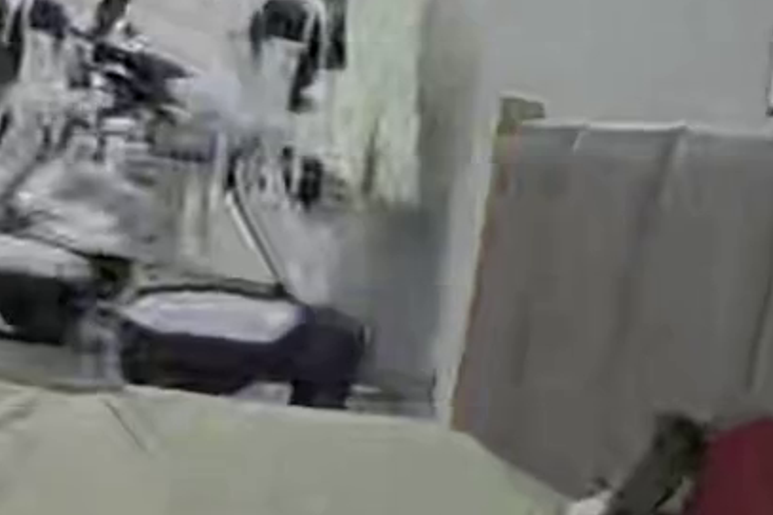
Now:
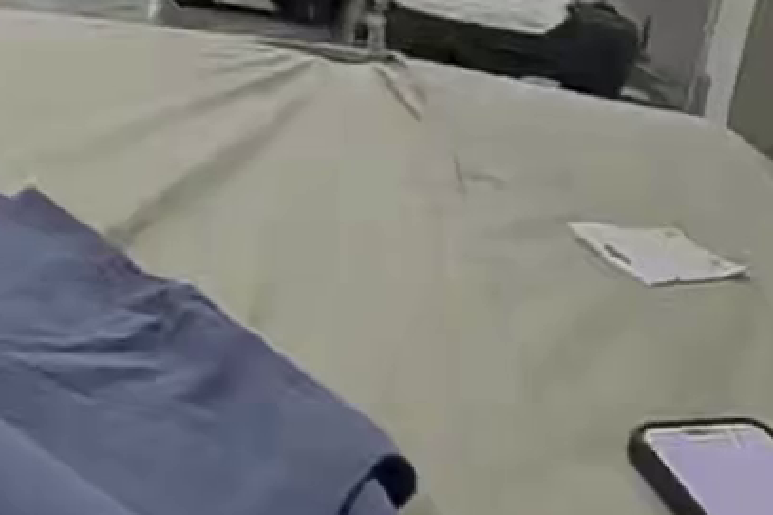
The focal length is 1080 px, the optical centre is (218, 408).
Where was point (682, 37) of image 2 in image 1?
[406, 335]
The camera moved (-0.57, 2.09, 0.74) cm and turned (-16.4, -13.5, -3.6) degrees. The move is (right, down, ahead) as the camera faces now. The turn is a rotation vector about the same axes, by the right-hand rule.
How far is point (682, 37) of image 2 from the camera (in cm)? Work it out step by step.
Same point in image 1: (406, 335)
Lens distortion: too large to triangulate
Depth ≈ 300.6 cm
